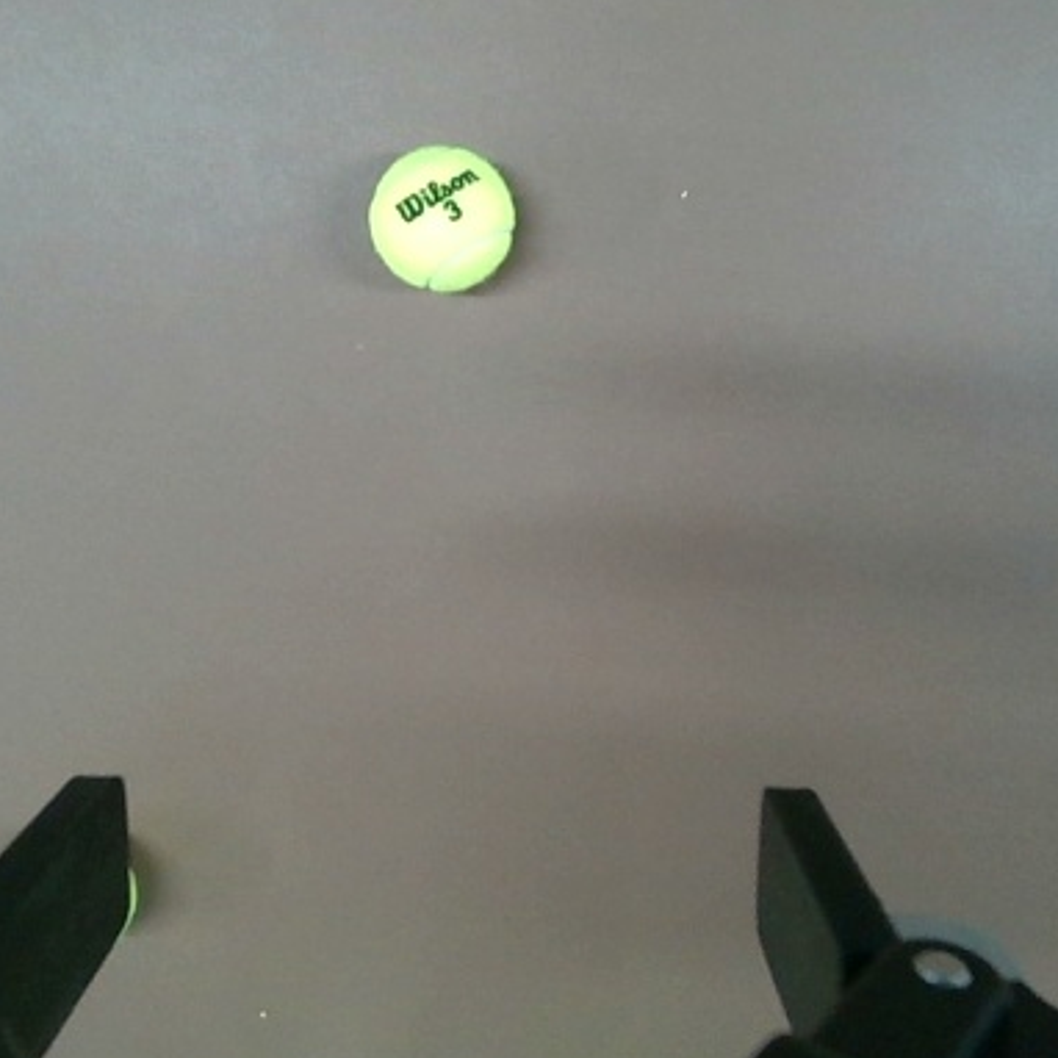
| gripper opening for the tennis ball at (438, 209) | 7 cm |
| distance camera to the tennis ball at (438, 209) | 49 cm |
